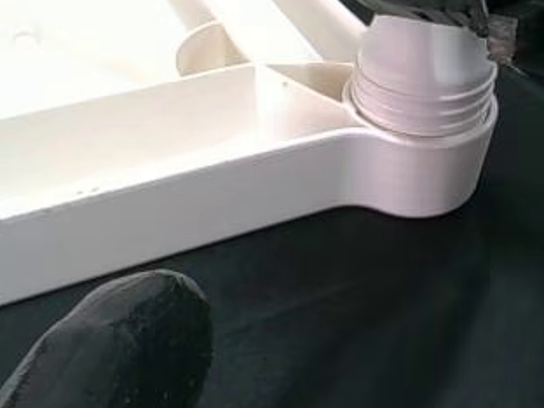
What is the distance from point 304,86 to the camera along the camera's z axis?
0.24 m

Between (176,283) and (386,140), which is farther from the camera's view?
(386,140)

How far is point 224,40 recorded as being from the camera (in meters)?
0.27

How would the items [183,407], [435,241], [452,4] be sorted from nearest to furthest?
[183,407], [452,4], [435,241]

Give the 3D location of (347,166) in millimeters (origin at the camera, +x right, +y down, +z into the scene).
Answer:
(24, -12, 224)

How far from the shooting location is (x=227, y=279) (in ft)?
0.72

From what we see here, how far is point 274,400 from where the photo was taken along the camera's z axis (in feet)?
0.62

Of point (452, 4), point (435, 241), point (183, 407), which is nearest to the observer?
point (183, 407)

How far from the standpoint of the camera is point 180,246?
0.21 m

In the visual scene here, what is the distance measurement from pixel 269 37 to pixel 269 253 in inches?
3.41

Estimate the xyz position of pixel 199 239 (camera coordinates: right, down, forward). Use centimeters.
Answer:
(-2.2, 1.1, 21.7)

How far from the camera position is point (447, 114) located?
8.27 inches

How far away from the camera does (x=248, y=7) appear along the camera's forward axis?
27.8cm

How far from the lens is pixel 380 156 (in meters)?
0.22

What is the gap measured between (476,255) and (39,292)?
0.436 feet

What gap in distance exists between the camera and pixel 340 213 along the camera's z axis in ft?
0.78

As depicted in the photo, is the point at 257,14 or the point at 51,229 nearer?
the point at 51,229

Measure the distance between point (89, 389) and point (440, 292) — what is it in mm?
163

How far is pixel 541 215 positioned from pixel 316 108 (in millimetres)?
86

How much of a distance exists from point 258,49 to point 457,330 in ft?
0.41

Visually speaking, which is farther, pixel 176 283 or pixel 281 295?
pixel 281 295

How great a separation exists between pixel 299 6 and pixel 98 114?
3.63 inches

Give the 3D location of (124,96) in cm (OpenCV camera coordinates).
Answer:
(-4.5, -3.2, 22.4)
